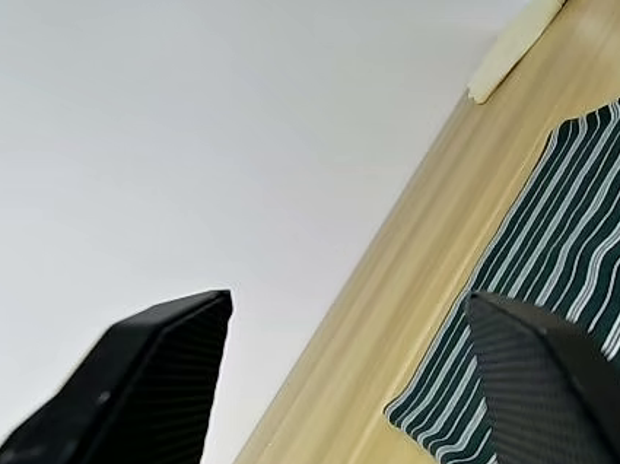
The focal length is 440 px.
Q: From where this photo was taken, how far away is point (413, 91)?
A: Point (413, 91) sits about 73.3 cm away.
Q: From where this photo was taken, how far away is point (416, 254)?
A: Point (416, 254) sits about 51.2 cm away.
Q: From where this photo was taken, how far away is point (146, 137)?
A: Point (146, 137) sits about 66.2 cm away.
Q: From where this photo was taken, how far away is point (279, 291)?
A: Point (279, 291) sits about 66.9 cm away.
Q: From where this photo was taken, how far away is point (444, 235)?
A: Point (444, 235) sits about 47.5 cm away.
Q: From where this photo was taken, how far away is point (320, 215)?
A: Point (320, 215) sits about 69.0 cm away.
